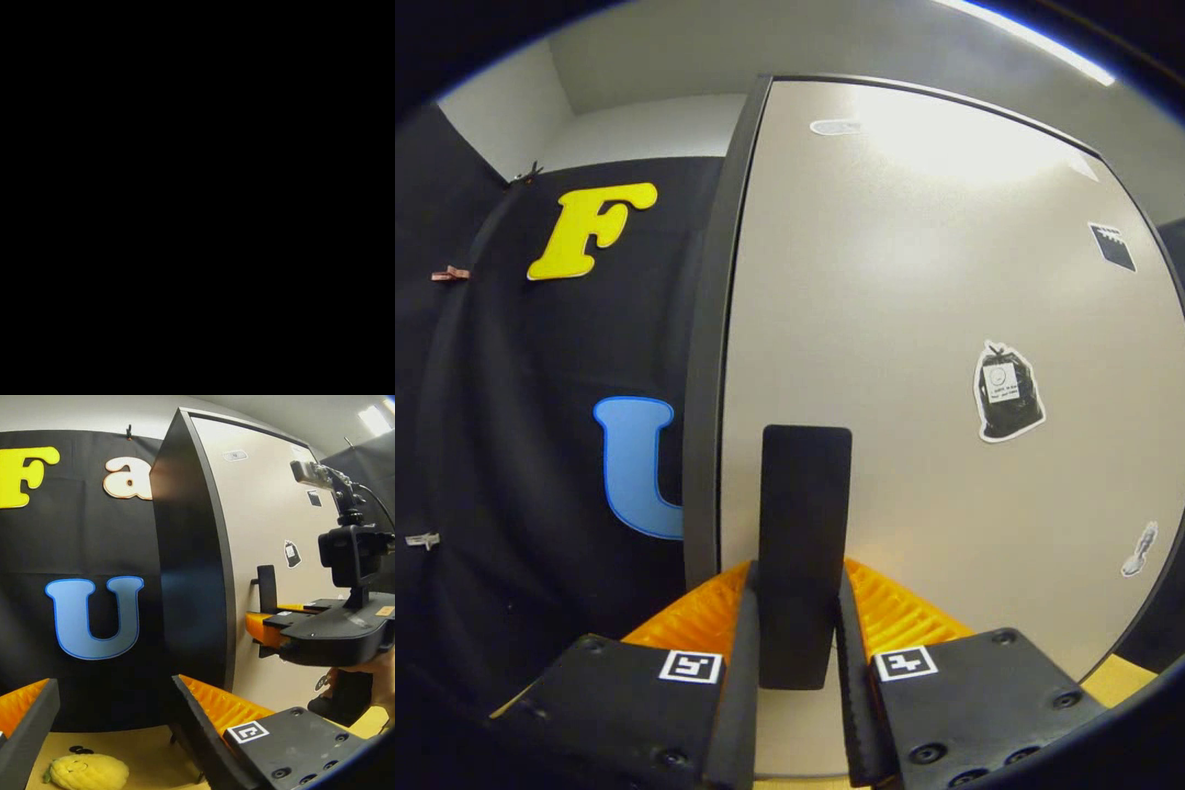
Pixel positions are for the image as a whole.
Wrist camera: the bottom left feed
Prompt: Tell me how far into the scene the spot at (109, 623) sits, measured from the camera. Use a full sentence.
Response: Seen from the camera, the spot at (109, 623) lies at a depth of 0.700 metres.

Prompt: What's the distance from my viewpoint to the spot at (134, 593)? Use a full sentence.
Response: The spot at (134, 593) sits 0.744 metres from the camera.

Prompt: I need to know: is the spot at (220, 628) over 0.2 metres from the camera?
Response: Yes

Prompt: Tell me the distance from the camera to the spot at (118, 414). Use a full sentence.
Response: From where the picture was taken, the spot at (118, 414) is about 0.792 metres away.

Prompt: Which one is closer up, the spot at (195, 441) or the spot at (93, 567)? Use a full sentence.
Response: In the comparison between the spot at (195, 441) and the spot at (93, 567), the closer to the camera is the spot at (195, 441).

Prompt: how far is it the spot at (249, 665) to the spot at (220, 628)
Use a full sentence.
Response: As the crow flies, the spot at (249, 665) to the spot at (220, 628) is 0.081 metres.

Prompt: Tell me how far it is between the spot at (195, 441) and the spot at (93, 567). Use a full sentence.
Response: The distance of the spot at (195, 441) from the spot at (93, 567) is about 0.528 metres.

